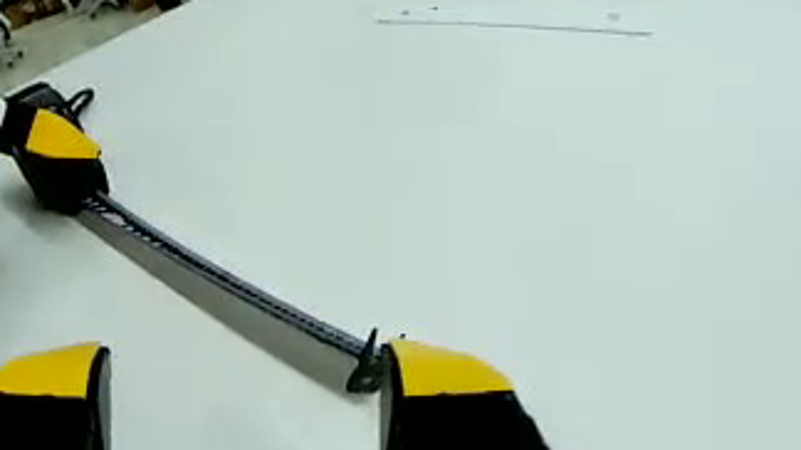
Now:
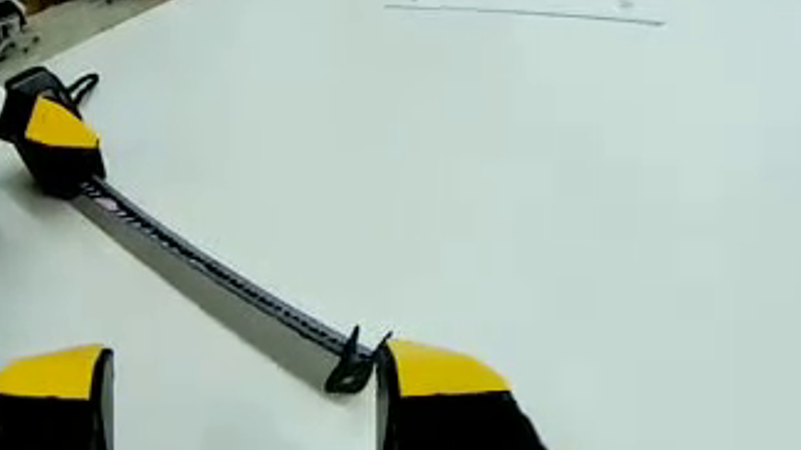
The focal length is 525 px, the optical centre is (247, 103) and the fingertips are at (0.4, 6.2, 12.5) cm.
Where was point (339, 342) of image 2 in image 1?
[357, 345]
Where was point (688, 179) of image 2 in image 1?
[678, 184]
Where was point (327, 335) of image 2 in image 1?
[344, 339]
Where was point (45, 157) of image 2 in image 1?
[47, 169]
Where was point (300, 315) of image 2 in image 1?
[314, 321]
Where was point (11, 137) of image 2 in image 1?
[11, 150]
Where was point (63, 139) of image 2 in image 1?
[65, 151]
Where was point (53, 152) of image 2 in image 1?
[55, 163]
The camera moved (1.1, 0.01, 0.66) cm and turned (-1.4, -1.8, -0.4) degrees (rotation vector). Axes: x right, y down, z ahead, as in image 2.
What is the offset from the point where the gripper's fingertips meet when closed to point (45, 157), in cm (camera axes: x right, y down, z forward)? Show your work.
In image 1: (47, 169)
Lens distortion: small
Without the rotation = (47, 169) rotated by (1.4, 1.8, 0.4) degrees = (66, 154)
Parallax in x = 66 - 45 = 21 px
Pixels from centre = 66 - 247 = -181 px
Depth = (focal length × move right - pixels from centre × move ahead) / parallax = (525 × 1.1 - (-181) × 0.66) / 21 = (577.5 - (-119.46)) / 21 = 696.96 / 21 = 33.2 cm
Right of the camera ≈ -13.5 cm
Down from the camera ≈ 3.6 cm
Offset = (right, down, depth) - fingertips = (-13.5, 3.6, 33.2) - (0.4, 6.2, 12.5) = (-13.9, -2.6, 20.7) cm
Between the fingers? no
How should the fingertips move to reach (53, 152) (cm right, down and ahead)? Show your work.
In image 1: (55, 163)
Lens distortion: small
Without the rotation = (55, 163) rotated by (1.4, 1.8, 0.4) degrees = (74, 148)
Parallax in x = 74 - 53 = 21 px
Pixels from centre = 74 - 247 = -173 px
Depth = (focal length × move right - pixels from centre × move ahead) / parallax = (525 × 1.1 - (-173) × 0.66) / 21 = (577.5 - (-114.18)) / 21 = 691.68 / 21 = 32.9 cm
Right of the camera ≈ -12.8 cm
Down from the camera ≈ 3.2 cm
Offset = (right, down, depth) - fingertips = (-12.8, 3.2, 32.9) - (0.4, 6.2, 12.5) = (-13.2, -3.0, 20.4) cm
Between the fingers? no
